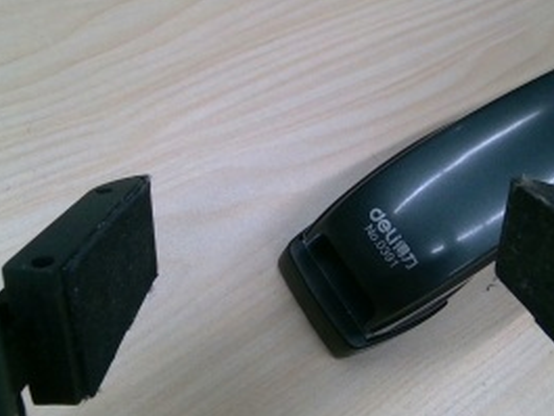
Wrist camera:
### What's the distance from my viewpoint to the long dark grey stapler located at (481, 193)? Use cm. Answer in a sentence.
In camera coordinates, the long dark grey stapler located at (481, 193) has a depth of 14.2 cm.

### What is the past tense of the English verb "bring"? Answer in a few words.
It is "brought".

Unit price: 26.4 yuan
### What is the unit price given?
26.4 yuan

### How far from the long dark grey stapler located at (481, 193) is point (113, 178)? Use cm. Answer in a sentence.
Measured point to point, point (113, 178) and the long dark grey stapler located at (481, 193) are 13.7 cm apart.

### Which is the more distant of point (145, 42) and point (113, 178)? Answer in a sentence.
Seen from the camera, of point (145, 42) and point (113, 178) the further one is point (145, 42).

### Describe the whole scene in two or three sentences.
A dark, glossy stapler lies at an angle on a pale wooden surface, running off the right side of the view. Two black gripper fingers show at the left and right edges, with the right one overlapping part of the stapler.

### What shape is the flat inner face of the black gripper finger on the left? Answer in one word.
Rectangular

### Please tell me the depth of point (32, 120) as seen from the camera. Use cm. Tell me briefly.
The z-distance from the camera to point (32, 120) is 19.0 cm.

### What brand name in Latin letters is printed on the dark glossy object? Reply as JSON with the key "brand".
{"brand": "deli"}

